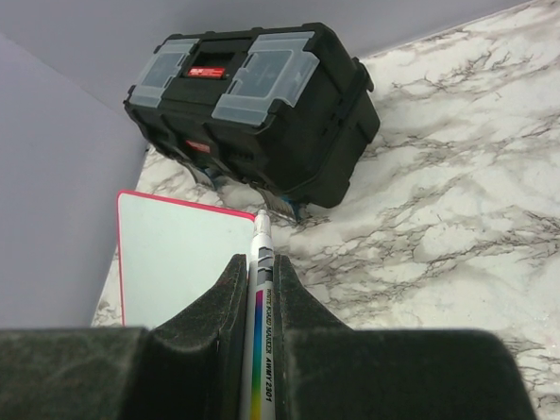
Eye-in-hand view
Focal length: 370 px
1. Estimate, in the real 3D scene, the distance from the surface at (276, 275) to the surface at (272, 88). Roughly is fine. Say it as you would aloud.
thirty-seven centimetres
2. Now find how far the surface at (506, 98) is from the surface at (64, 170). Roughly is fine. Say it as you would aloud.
eighty-seven centimetres
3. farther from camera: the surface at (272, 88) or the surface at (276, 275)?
the surface at (272, 88)
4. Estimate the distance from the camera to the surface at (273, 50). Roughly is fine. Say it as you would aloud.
forty-nine centimetres
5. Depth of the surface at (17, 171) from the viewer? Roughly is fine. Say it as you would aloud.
seventy-six centimetres
